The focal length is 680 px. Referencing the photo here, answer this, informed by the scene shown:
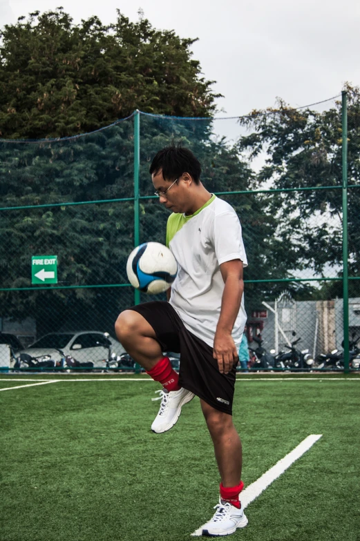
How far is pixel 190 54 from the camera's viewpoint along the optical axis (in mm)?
24484

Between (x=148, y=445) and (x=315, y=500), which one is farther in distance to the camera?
(x=148, y=445)

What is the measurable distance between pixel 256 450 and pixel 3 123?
57.5ft

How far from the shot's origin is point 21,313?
11852mm

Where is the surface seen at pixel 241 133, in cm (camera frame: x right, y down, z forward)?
(102, -228, 1137)

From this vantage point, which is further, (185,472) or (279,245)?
(279,245)

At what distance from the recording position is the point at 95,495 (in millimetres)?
3525

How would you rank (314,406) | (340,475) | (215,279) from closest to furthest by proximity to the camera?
(215,279) < (340,475) < (314,406)

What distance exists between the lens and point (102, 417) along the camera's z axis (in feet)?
20.4

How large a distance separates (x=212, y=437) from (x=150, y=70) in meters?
20.2

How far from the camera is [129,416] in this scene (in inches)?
246

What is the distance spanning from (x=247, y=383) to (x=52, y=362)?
3992mm

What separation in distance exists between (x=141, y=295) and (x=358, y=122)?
4458 millimetres

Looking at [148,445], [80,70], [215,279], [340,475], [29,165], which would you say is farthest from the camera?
[80,70]

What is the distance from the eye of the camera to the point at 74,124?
19328 millimetres

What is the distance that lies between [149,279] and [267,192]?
24.3ft

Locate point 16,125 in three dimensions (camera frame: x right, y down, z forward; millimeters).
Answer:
(-4847, -4305, 20234)

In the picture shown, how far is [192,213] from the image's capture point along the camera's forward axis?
3186 millimetres

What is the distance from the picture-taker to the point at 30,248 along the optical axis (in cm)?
1212

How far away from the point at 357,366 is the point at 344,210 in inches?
91.3

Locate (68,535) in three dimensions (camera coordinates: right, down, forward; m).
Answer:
(-0.47, 1.11, 2.86)

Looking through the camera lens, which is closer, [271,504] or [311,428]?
[271,504]

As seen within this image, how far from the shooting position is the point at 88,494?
3553mm
